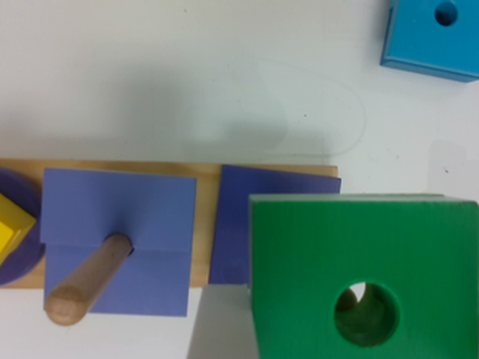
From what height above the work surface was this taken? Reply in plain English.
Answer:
The camera is at 33.1 cm.
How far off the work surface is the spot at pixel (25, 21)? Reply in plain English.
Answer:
It's 0.0 cm up.
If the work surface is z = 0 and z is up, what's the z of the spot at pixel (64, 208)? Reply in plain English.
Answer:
Its height is 9.0 cm.
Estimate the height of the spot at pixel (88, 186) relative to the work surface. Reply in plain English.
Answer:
It's 9.0 cm up.
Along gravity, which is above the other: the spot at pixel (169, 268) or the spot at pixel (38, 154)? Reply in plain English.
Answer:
It's the spot at pixel (169, 268).
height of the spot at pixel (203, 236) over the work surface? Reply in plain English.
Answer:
It's 1.9 cm up.
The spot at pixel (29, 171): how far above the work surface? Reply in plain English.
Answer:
It's 1.6 cm up.
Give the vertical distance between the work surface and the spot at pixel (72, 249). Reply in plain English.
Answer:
It's 8.6 cm up.
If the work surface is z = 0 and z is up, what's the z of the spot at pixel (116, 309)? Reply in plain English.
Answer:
It's 7.8 cm up.
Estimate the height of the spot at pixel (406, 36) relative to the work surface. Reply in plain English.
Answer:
Its height is 2.4 cm.
